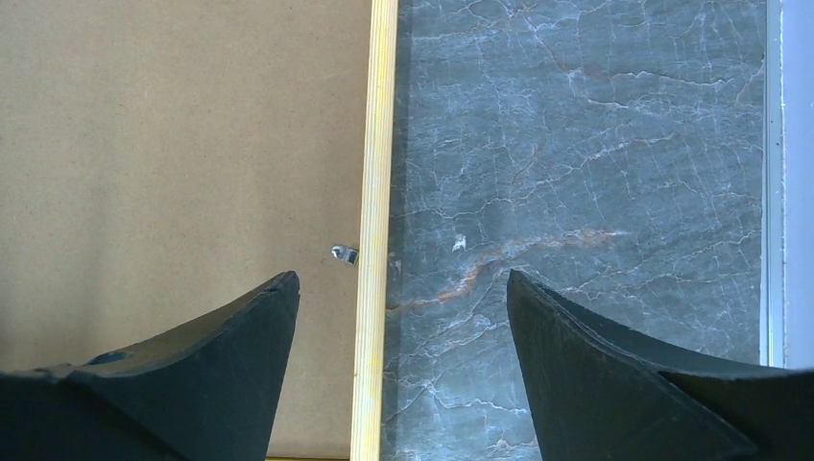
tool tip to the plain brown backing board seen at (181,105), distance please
Around 18.9 cm
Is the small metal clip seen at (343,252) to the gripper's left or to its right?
Left
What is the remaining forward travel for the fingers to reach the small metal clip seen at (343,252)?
Around 6.2 cm
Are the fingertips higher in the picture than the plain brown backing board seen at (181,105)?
No
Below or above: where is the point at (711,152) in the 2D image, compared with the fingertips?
Above
